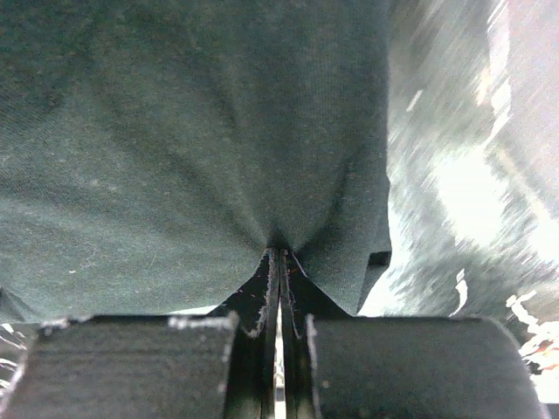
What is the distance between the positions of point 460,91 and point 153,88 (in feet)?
0.28

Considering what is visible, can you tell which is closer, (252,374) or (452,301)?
(252,374)

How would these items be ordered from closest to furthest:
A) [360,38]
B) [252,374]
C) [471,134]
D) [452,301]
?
[252,374], [360,38], [471,134], [452,301]

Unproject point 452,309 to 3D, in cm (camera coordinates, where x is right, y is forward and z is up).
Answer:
(9.0, 18.1, -5.1)

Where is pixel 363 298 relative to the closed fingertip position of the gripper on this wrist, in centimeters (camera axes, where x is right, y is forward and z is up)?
(4.0, 1.2, -2.1)

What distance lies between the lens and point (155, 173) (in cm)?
11.5

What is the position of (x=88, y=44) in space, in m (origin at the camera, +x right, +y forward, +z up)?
(-0.050, 0.087, 0.044)

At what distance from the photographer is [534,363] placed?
0.23 m

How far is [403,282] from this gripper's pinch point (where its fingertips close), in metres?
0.06

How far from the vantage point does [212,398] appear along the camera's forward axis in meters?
0.03

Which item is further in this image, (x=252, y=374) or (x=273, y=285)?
(x=273, y=285)

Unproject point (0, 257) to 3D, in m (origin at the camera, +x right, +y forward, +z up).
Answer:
(-0.119, 0.143, -0.019)

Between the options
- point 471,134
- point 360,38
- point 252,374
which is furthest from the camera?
point 471,134

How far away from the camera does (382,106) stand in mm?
98

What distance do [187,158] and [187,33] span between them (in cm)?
3.8

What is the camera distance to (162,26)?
84mm

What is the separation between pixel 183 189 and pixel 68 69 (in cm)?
4.8

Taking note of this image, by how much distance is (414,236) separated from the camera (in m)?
0.14

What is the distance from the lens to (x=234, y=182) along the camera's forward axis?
0.12 meters

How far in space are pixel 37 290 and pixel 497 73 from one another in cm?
20.3

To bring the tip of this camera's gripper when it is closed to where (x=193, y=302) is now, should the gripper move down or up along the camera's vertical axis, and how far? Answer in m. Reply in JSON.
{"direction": "down", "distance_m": 0.025}

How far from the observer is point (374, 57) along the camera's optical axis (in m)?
0.09

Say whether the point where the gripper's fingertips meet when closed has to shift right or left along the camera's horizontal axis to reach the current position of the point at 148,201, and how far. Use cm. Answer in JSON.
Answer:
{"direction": "left", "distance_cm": 4.6}

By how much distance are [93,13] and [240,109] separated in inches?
1.66

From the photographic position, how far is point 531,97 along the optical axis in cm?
9.6

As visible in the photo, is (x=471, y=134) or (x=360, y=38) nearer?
(x=360, y=38)

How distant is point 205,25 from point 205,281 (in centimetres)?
10.7
